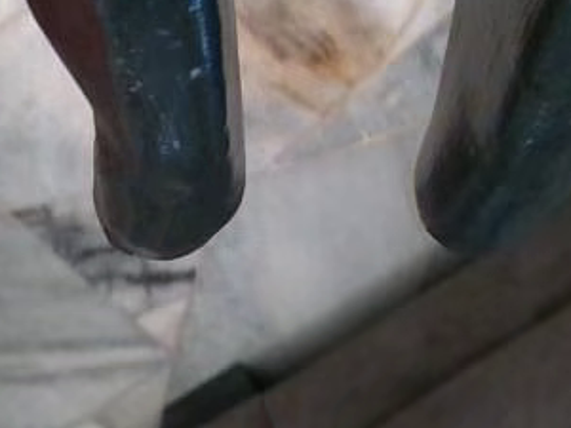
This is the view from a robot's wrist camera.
Which is the more distant of the spot at pixel (535, 136) and the spot at pixel (326, 333)?
Answer: The spot at pixel (326, 333)
Check whether the distance from the camera to the spot at pixel (162, 297) exceeds 80 inches. True or false?
Answer: False
What is the distance between the camera and the spot at pixel (347, 404), in inches?
Answer: 30.4 inches
Report the depth value at the spot at pixel (396, 136). (Unit: inches)
Answer: 31.7 inches
